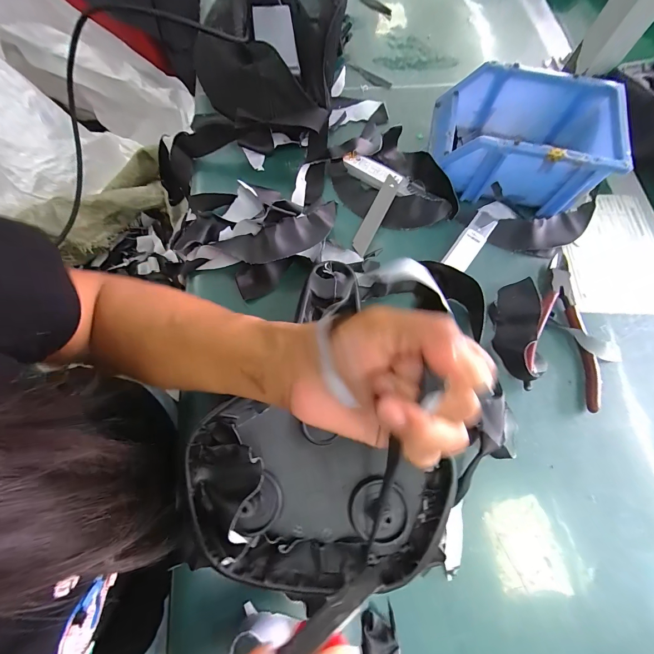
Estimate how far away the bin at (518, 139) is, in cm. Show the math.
Edge pixels: (429, 139), (630, 139)
Physical span ≈ 21.9 cm
Span in pixels = 630 − 429 = 201 px
Focal length ≈ 310 px
Depth = focal length × physical span ÷ span in pixels = 310 × 21.9 ÷ 201 = 33.8 cm
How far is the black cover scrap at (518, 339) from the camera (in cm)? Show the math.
Edge pixels: (521, 280), (525, 390)
Physical span ≈ 10.6 cm
Span in pixels = √((525 − 521)² + (390 − 280)²) = 110 px
Depth = focal length × physical span ÷ span in pixels = 310 × 10.6 ÷ 110 = 29.9 cm
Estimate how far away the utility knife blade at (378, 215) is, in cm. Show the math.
Edge pixels: (395, 177), (356, 252)
Physical span ≈ 9.4 cm
Span in pixels = √((395 − 356)² + (252 − 177)²) = 85 px
Depth = focal length × physical span ÷ span in pixels = 310 × 9.4 ÷ 85 = 34.3 cm
